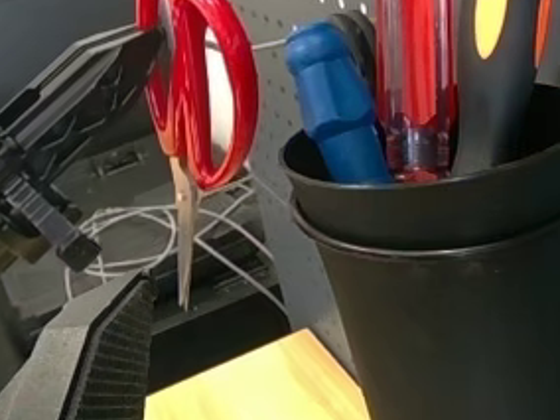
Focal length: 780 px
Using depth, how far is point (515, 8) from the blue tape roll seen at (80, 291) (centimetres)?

not found

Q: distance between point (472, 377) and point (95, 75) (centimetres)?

18.3 cm

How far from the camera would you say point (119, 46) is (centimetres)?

31.6 cm

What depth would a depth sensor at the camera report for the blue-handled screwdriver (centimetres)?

24.7 cm

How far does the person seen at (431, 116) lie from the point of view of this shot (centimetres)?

person not visible

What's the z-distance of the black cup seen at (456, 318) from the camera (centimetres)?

22.6 cm

